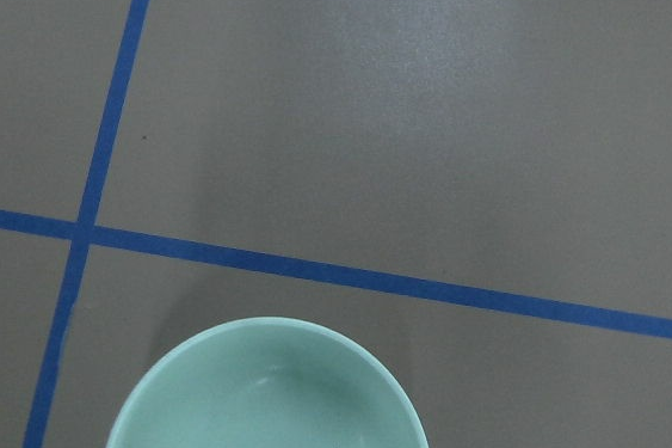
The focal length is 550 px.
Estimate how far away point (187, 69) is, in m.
0.306
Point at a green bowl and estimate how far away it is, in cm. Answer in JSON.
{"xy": [263, 402], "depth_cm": 27.2}
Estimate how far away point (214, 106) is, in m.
0.303
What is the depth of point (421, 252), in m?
0.291
